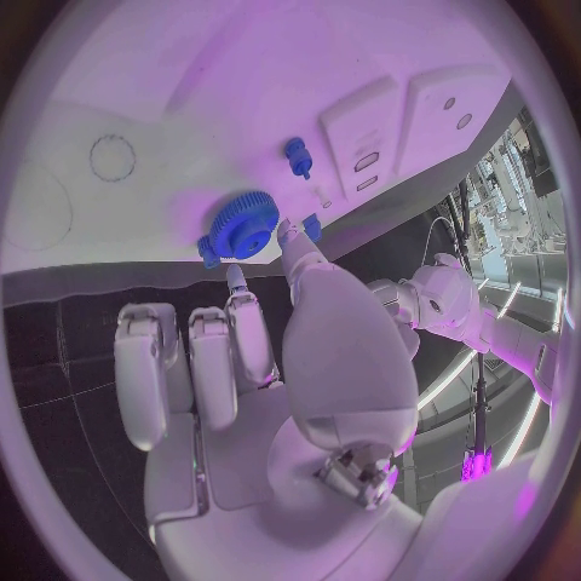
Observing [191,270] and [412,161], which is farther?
[191,270]

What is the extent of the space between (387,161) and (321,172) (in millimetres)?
71

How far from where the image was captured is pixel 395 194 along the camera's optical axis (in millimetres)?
221

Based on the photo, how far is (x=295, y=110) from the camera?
0.221ft

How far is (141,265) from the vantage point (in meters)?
0.12

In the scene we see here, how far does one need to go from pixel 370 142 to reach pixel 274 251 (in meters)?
0.19

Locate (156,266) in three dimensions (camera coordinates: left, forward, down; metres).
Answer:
(0.136, 0.140, -0.019)

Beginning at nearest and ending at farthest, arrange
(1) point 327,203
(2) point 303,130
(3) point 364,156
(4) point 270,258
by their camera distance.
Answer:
(2) point 303,130
(3) point 364,156
(1) point 327,203
(4) point 270,258

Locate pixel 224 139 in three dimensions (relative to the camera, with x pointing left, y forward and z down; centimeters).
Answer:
(3.2, 6.8, -6.3)

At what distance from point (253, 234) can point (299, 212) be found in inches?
3.07

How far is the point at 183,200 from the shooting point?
90 millimetres

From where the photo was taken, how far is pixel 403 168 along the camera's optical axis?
136 millimetres

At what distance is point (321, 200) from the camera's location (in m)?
0.14

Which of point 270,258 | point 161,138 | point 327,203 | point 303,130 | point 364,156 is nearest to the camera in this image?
point 161,138

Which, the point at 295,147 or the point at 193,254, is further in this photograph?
the point at 193,254

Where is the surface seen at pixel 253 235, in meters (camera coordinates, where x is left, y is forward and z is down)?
(0.025, 0.122, -0.034)

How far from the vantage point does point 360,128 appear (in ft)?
0.27

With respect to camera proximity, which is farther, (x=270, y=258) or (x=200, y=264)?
(x=270, y=258)

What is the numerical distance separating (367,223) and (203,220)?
0.34 meters

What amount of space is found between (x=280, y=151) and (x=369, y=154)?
7.6cm

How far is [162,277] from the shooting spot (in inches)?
6.59

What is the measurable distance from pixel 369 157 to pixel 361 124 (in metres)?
0.04

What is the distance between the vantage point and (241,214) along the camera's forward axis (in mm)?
113
